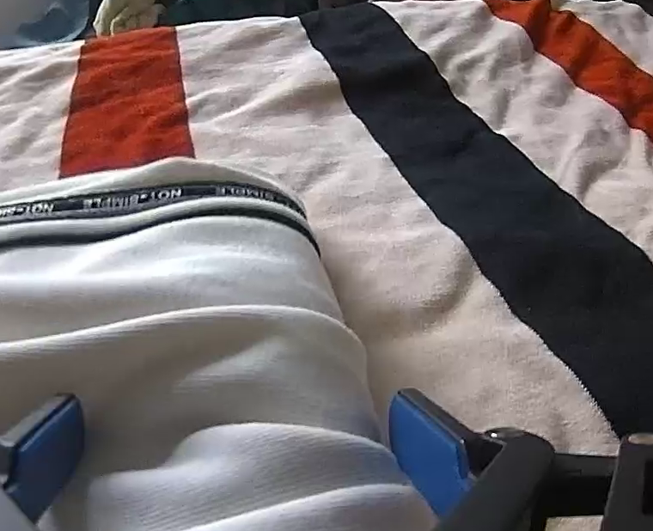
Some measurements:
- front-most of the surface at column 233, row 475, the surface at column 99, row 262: The surface at column 233, row 475
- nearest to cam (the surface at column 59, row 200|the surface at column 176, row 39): The surface at column 59, row 200
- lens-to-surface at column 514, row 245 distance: 308 mm
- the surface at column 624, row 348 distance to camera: 240 mm
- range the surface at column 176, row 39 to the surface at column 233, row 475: 520 mm
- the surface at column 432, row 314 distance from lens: 263 mm
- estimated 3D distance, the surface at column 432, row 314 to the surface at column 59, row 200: 165 mm
